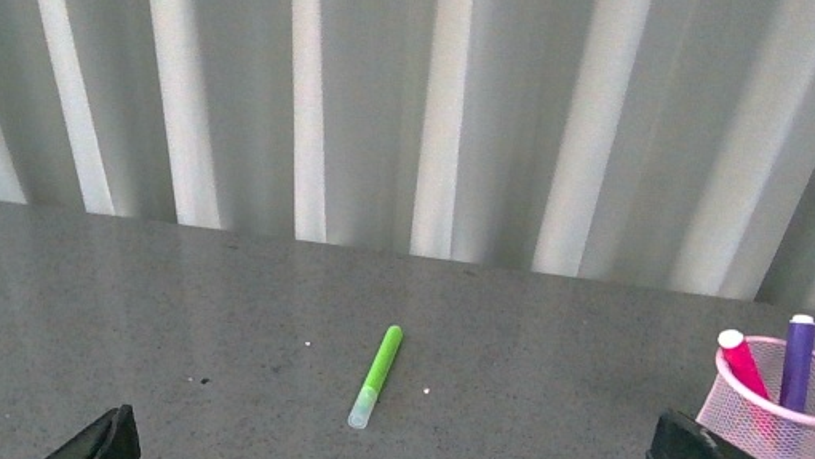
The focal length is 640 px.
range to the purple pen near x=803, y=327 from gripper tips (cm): 43.9
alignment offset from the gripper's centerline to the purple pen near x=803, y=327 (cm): 30.5 to the right, 15.5 down
